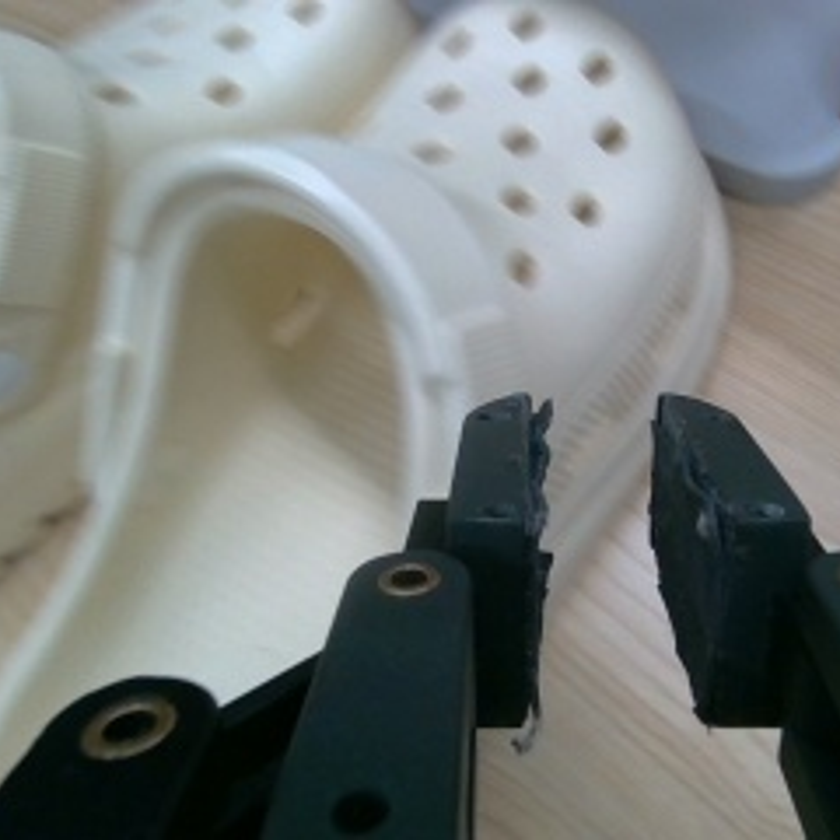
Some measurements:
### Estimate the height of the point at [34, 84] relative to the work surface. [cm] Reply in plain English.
Its height is 9.3 cm.

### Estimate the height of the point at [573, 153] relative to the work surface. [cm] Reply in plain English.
It's 6.0 cm up.

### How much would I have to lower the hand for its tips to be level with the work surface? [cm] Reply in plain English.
I'd estimate 9.0 cm.

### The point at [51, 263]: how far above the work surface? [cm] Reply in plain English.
Its height is 6.9 cm.

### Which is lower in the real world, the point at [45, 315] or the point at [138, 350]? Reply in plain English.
The point at [138, 350] is lower.

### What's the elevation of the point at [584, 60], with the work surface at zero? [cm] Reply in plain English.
It's 6.4 cm up.

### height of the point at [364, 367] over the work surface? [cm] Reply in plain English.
It's 0.0 cm up.

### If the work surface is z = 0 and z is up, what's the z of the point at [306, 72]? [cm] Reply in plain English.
It's 5.8 cm up.

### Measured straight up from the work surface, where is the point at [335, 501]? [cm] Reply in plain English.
It's 0.0 cm up.

